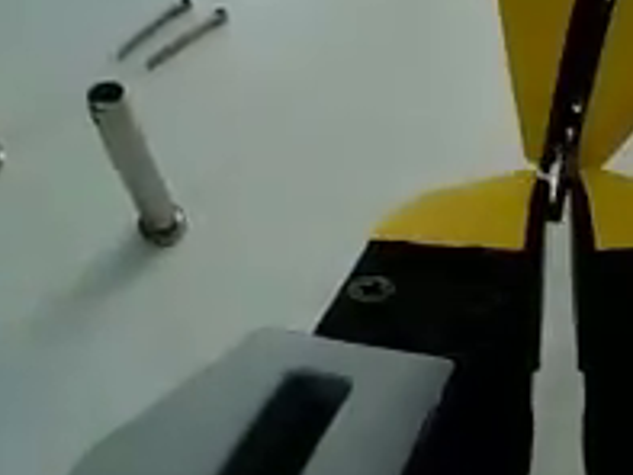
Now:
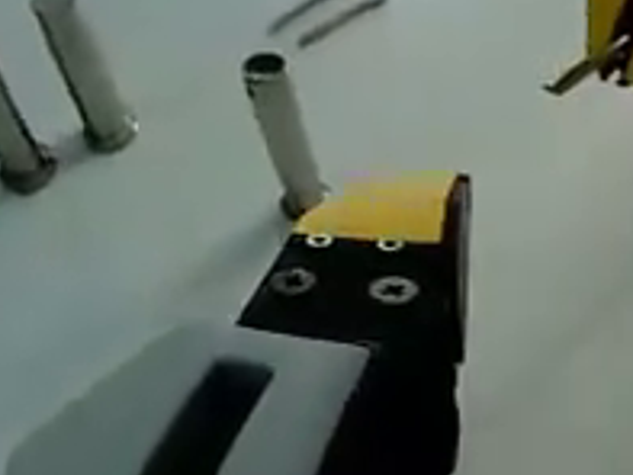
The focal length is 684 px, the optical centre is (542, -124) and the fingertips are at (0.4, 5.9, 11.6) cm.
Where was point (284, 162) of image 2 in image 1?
[136, 187]
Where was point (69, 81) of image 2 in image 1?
out of view
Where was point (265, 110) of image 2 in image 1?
[111, 138]
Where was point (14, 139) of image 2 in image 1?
out of view
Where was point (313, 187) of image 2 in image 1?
[166, 210]
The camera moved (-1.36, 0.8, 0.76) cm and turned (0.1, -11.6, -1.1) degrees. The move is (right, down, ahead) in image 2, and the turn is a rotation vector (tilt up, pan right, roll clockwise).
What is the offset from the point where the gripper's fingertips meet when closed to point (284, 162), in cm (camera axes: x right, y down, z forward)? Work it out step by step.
Match in image 1: (136, 187)
Lens distortion: too large to triangulate
Depth: about 18.2 cm
Right of the camera: about -7.7 cm
Down from the camera: about 8.6 cm
From the fingertips = (right, down, depth) - fingertips = (-7.7, 8.6, 18.2) - (0.4, 5.9, 11.6) = (-8.1, 2.7, 6.6) cm
Between the fingers? no
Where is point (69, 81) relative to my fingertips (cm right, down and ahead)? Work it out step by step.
Match in image 1: out of view, so can't triangulate
Depth: about 19.3 cm
Right of the camera: about -16.9 cm
Down from the camera: about 7.3 cm
From the fingertips = (right, down, depth) - fingertips = (-16.9, 7.3, 19.3) - (0.4, 5.9, 11.6) = (-17.3, 1.4, 7.7) cm
Between the fingers? no
